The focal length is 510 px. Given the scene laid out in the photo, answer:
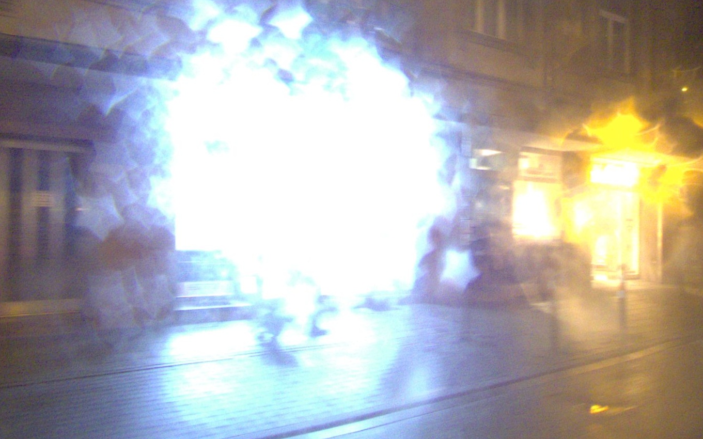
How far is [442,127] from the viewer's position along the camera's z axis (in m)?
9.19

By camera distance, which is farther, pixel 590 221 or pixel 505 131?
pixel 590 221

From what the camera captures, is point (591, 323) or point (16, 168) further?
point (591, 323)

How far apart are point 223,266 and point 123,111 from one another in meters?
2.81

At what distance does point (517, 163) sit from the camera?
10.6 meters

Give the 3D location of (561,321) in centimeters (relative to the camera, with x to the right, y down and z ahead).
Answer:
(293, 136, 715)

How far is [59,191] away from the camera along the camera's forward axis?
666 centimetres

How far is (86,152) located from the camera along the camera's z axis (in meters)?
6.81

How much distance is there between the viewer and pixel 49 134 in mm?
6467

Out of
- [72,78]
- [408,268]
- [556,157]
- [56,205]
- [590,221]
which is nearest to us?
[72,78]

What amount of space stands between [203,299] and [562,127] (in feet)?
23.5

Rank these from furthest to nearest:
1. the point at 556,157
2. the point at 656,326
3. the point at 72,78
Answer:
the point at 556,157 > the point at 656,326 > the point at 72,78

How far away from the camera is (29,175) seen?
648cm

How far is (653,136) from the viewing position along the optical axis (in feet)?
44.1

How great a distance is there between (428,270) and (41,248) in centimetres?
616

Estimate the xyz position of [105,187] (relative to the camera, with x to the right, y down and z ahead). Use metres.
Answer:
(-3.22, -0.40, 6.57)

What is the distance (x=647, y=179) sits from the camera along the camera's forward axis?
13.5 meters

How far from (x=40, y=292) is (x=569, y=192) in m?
10.2

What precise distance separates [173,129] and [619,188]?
37.8 ft

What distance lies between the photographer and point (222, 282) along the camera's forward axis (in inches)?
325

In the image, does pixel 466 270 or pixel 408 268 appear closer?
pixel 466 270

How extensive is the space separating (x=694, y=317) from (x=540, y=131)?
3868 millimetres

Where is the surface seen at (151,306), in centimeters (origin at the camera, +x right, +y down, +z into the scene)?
(-269, 111, 677)
